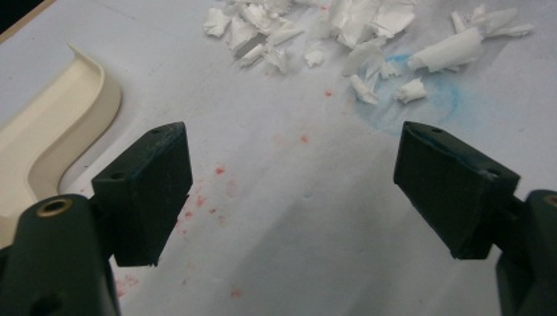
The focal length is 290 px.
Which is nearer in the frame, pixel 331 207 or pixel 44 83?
pixel 331 207

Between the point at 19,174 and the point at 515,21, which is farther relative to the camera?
the point at 19,174

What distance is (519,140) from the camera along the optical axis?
0.372ft

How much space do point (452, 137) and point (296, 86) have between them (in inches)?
3.59

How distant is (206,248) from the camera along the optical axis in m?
0.13

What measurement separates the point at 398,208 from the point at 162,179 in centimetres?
8.9

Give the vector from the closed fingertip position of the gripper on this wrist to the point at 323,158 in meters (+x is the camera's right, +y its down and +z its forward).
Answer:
(0.016, 0.005, 0.025)

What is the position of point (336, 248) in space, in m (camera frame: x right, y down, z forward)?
(0.023, 0.036, 0.113)

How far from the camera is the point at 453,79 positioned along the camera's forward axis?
0.13m

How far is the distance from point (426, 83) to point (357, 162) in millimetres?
53

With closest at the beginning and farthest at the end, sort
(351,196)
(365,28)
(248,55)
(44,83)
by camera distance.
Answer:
1. (351,196)
2. (365,28)
3. (248,55)
4. (44,83)

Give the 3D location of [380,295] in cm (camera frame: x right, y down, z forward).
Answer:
(3.6, 4.9, 10.1)

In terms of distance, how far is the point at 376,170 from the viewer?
12.4 centimetres

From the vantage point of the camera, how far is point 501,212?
0.07m

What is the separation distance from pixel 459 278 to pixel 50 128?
25.8 centimetres

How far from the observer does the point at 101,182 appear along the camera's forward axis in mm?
69

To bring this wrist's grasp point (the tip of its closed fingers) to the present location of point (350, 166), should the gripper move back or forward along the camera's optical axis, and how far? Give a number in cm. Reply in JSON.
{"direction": "forward", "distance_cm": 2.0}

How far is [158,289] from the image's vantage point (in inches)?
4.91

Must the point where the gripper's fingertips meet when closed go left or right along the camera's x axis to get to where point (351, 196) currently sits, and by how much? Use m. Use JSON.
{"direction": "right", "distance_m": 0.026}

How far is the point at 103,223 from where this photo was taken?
0.07 metres

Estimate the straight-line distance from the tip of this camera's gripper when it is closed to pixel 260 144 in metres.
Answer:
0.04

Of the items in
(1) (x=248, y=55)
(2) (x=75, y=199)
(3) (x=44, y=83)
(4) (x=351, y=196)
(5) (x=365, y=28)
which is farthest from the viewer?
(3) (x=44, y=83)

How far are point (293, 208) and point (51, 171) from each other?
14.8 centimetres

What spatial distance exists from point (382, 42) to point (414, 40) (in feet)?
0.09

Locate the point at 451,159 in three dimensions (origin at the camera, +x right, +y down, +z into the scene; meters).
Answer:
(0.047, 0.000, 0.076)

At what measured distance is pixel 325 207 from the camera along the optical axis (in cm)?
12.2

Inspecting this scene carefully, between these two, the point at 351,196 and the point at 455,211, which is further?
the point at 351,196
